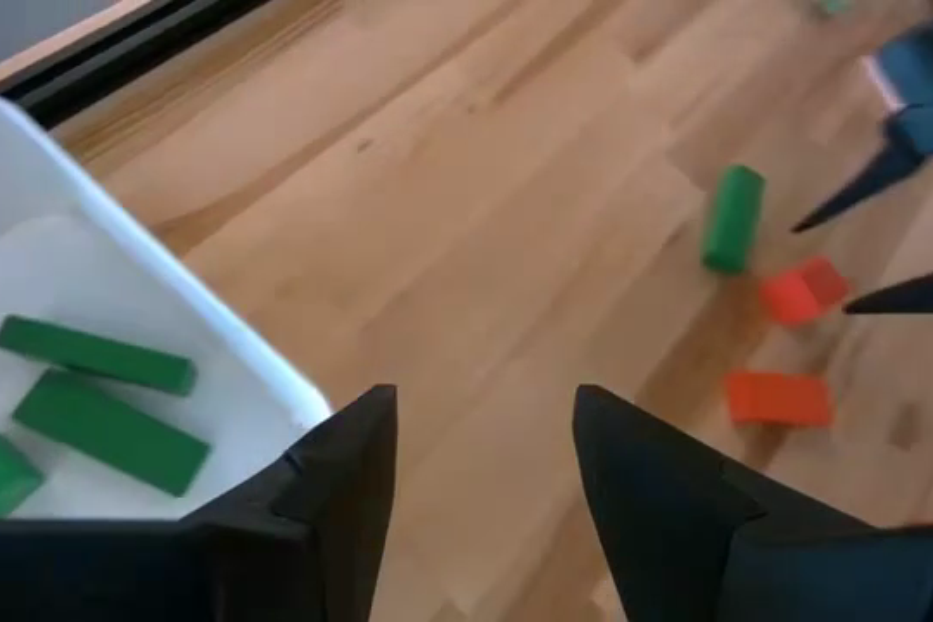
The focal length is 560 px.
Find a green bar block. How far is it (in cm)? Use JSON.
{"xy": [78, 351], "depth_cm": 24.0}
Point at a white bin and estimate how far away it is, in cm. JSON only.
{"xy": [12, 239], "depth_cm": 26.3}
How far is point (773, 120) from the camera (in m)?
0.416
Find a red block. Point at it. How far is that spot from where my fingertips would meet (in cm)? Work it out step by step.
Where the fingertips would meet: pixel (495, 414), depth ~ 11.0 cm
Red block: pixel (804, 292), depth ~ 34.1 cm
Ahead = object depth - fingertip depth = 34.1 - 11.0 = 23.1 cm
Right of the fingertips ~ 21.1 cm
Down from the fingertips ~ -3.3 cm
Distance = sqrt(ahead**2 + right**2 + down**2) = sqrt(23.1**2 + 21.1**2 + (-3.3)**2) = 31.5 cm
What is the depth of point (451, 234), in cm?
32.3
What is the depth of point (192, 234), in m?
0.286
